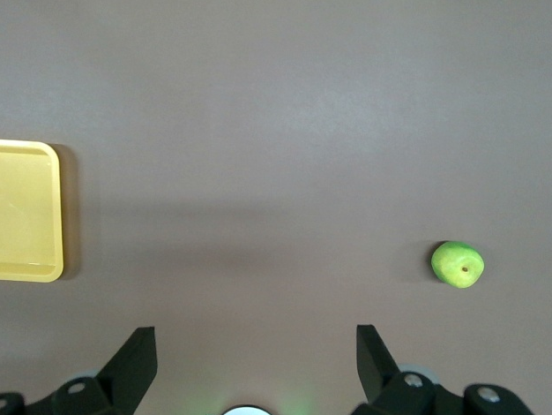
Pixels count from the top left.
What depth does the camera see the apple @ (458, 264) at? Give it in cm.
58.4 centimeters

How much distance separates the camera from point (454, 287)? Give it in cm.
65.7 centimeters

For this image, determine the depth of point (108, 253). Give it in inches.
26.2 inches

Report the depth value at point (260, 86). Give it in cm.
61.0 centimeters

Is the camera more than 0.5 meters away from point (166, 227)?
Yes

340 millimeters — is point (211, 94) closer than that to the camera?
No

